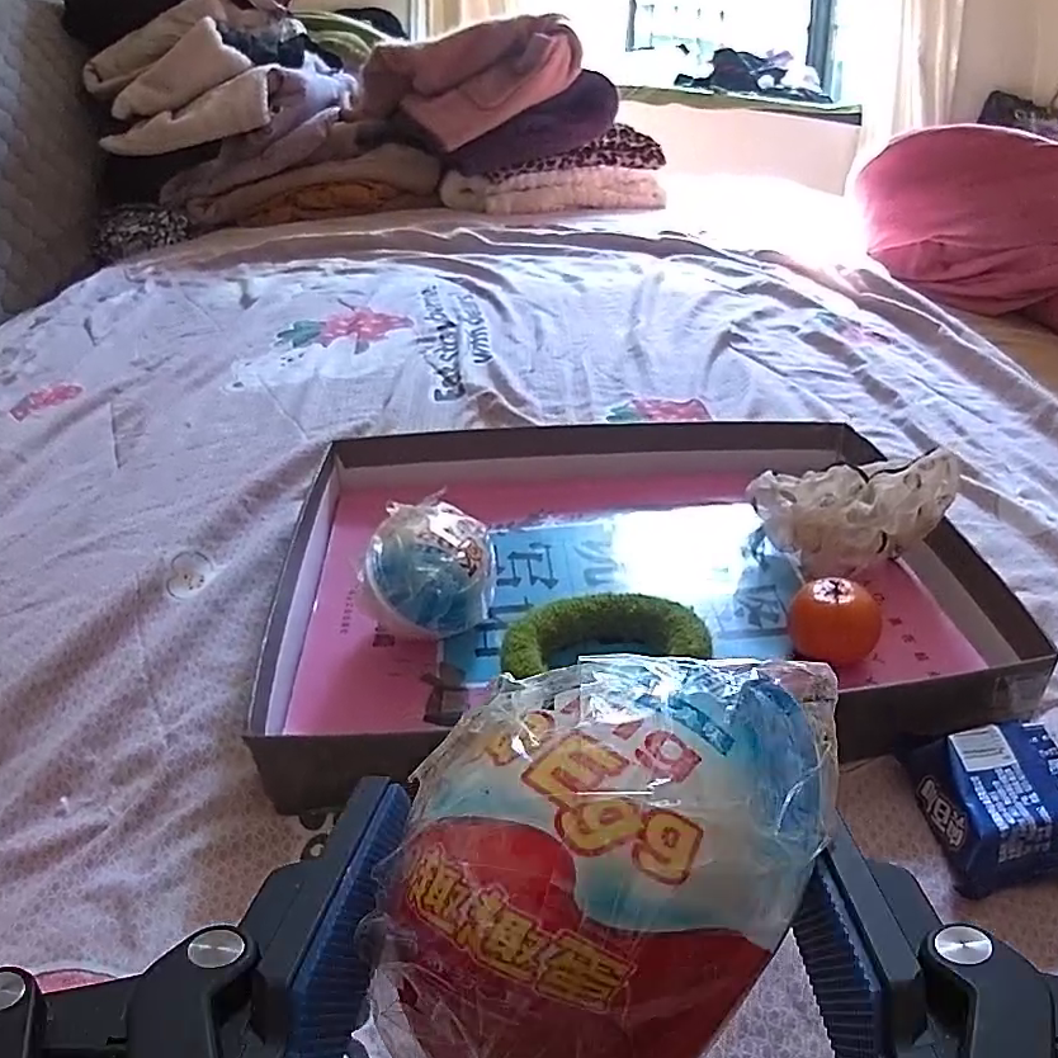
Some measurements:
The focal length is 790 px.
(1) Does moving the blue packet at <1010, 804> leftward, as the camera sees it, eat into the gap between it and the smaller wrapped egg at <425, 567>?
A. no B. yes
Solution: B
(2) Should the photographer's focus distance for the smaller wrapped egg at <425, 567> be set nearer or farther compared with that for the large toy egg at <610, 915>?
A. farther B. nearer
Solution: A
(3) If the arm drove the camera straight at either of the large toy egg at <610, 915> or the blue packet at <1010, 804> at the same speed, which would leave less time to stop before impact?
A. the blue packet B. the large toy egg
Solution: B
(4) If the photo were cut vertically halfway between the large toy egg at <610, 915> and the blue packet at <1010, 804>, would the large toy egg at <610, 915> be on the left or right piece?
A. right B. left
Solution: B
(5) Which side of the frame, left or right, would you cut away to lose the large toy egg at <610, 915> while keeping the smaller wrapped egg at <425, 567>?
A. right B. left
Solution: A
